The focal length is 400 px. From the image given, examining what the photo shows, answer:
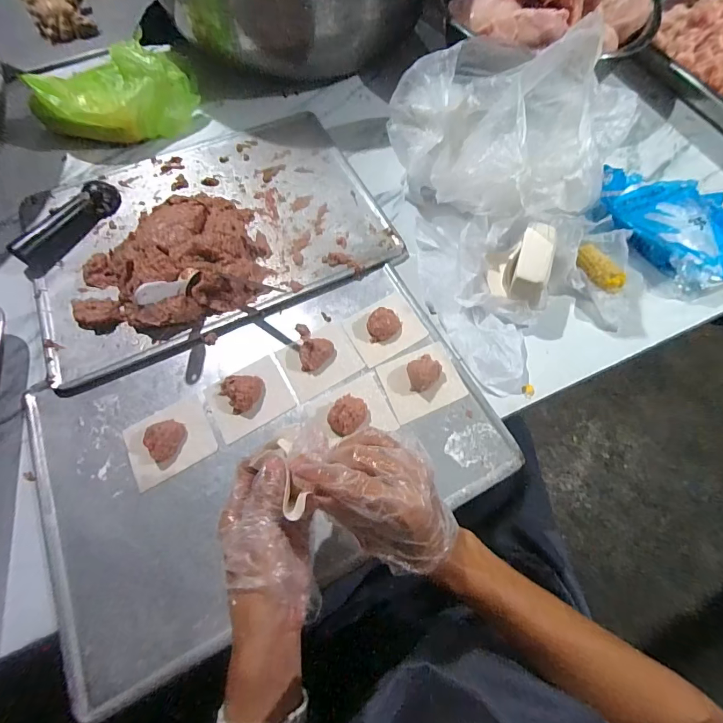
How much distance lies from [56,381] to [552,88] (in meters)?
0.698

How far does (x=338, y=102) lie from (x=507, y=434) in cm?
59.7

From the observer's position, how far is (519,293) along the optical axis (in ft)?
1.510

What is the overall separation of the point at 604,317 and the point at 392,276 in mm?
266

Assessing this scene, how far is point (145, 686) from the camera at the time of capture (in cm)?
36.0

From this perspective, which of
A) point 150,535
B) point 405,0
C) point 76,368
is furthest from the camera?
point 405,0

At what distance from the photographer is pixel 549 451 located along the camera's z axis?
3.664ft

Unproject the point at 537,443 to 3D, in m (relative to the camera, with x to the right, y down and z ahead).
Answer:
(0.486, 0.220, 1.123)

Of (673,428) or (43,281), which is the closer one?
(43,281)

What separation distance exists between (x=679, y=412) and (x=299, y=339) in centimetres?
119.8

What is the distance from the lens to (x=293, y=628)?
0.938 feet

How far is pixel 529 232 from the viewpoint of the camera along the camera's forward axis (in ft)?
1.527

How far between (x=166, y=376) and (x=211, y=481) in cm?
13.6

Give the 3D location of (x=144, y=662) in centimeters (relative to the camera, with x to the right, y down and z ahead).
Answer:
(-18.9, 26.0, 36.7)

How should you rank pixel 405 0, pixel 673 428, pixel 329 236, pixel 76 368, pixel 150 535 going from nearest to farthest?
pixel 150 535, pixel 76 368, pixel 329 236, pixel 405 0, pixel 673 428

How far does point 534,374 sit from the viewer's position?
1.549ft

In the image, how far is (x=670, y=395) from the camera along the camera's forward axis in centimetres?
117.0

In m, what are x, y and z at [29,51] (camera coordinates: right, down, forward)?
(-0.661, -0.619, 0.772)

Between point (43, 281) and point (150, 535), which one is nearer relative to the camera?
point (150, 535)

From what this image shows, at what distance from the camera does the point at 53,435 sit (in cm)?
44.4

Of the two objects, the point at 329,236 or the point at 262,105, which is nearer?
the point at 329,236

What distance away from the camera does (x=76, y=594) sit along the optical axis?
0.388m

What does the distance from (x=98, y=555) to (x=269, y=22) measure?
724 mm
